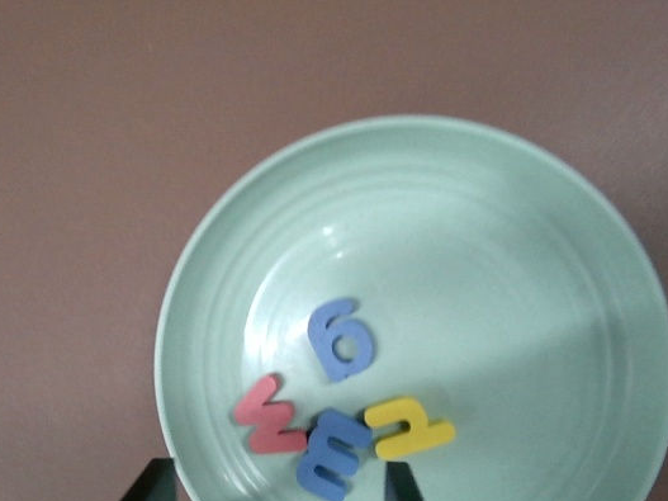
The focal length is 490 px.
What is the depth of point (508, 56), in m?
0.207
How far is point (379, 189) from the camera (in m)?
0.206
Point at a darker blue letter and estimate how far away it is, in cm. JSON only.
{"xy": [331, 454], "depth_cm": 21.3}
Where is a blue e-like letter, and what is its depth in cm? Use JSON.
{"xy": [341, 338], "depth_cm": 21.4}
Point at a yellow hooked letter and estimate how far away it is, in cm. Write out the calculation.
Location: (422, 435)
Edges: (401, 397), (418, 452)
Apparent size = √((418 - 401)² + (452 - 397)²) = 58 px
True size ≈ 2.4 cm
Depth = focal length × true size / apparent size = 490 × 2.4 / 58 = 20.3 cm
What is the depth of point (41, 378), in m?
0.239
